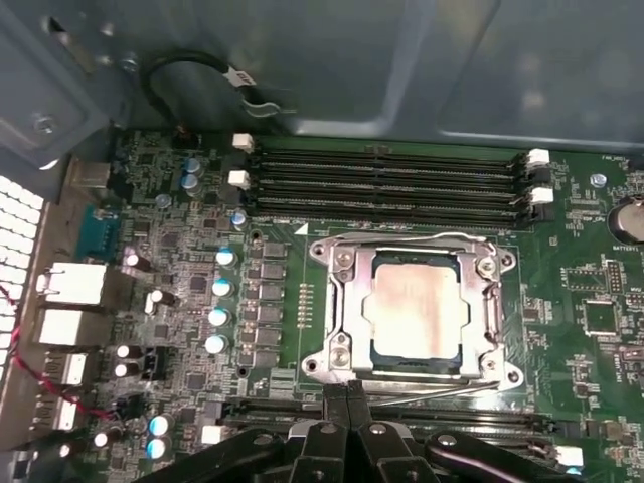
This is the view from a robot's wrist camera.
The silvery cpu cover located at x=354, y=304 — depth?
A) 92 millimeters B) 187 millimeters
B

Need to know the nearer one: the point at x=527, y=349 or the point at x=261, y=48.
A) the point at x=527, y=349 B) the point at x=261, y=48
B

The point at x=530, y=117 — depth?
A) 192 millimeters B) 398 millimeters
A

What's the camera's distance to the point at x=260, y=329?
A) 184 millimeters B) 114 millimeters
A

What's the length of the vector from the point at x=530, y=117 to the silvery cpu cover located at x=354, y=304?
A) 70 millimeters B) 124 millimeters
B

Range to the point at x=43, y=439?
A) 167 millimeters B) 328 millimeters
A

